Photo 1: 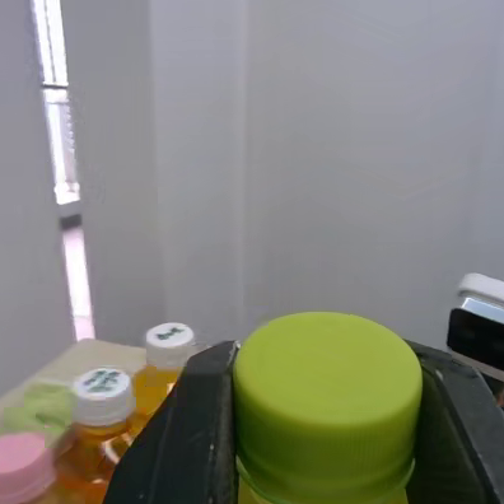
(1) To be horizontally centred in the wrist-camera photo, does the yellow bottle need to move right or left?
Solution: Right.
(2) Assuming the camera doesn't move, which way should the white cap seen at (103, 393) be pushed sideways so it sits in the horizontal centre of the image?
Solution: Right.
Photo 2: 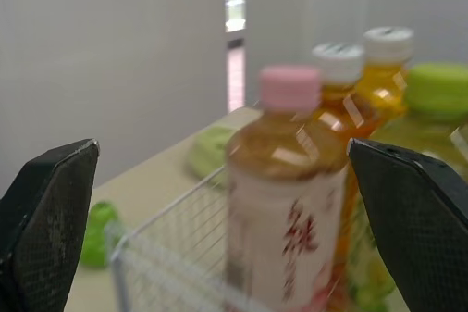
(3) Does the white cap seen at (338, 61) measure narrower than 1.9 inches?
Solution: Yes.
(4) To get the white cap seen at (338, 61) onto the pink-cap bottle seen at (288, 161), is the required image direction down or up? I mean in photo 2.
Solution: Down.
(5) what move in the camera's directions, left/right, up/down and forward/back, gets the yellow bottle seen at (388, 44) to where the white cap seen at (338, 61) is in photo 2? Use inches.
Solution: 1.8 inches left, 0.6 inches down, 1.2 inches back.
